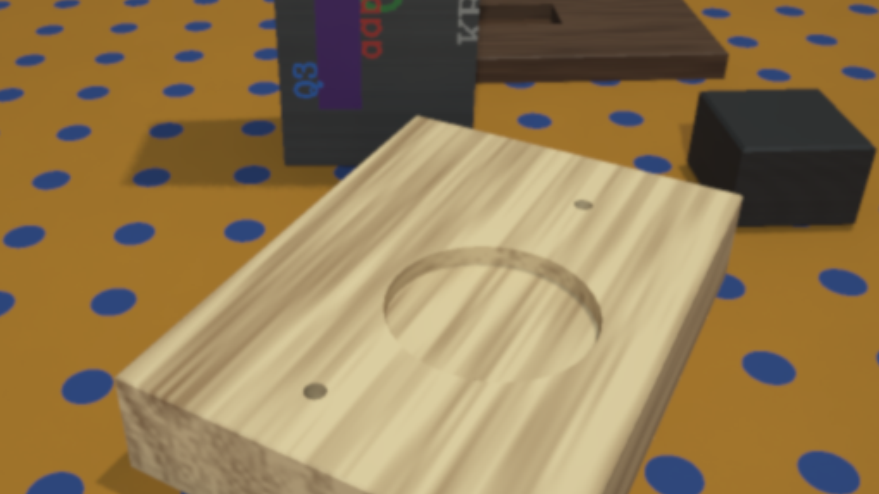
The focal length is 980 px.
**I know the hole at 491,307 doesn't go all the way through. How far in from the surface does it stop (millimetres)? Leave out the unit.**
5

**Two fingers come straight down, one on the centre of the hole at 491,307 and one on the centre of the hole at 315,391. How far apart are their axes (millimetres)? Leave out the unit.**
43

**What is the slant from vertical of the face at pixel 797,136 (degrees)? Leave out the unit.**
90

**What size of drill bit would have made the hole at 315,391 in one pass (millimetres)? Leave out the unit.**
5

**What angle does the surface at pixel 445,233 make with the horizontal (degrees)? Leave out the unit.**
0

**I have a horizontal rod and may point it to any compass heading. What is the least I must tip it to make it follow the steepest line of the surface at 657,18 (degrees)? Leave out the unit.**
0

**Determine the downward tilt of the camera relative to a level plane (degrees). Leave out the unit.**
35

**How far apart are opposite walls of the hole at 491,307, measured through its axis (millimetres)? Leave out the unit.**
44

